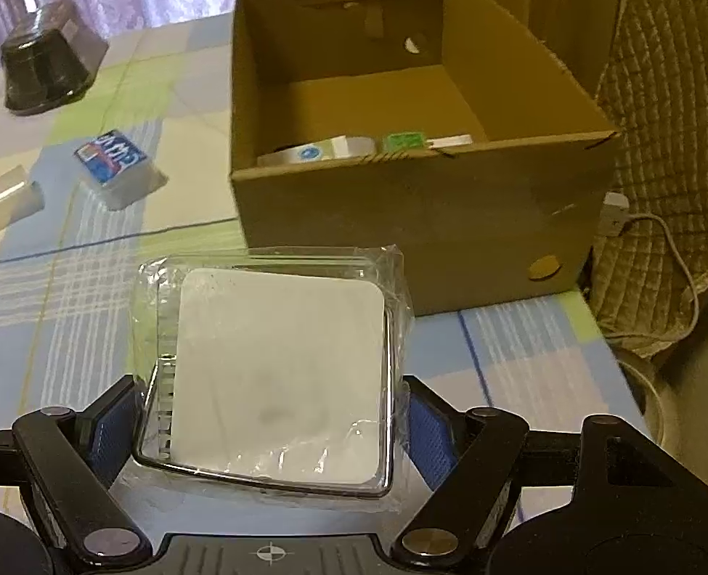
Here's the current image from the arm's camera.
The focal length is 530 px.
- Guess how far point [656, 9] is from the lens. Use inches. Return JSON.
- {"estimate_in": 25.6}
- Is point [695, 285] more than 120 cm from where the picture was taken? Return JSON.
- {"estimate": false}
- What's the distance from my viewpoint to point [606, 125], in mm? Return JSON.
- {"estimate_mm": 271}
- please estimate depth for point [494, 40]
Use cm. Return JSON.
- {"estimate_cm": 40.8}
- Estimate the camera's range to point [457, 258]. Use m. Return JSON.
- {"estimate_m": 0.316}
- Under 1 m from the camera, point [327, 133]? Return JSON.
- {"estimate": true}
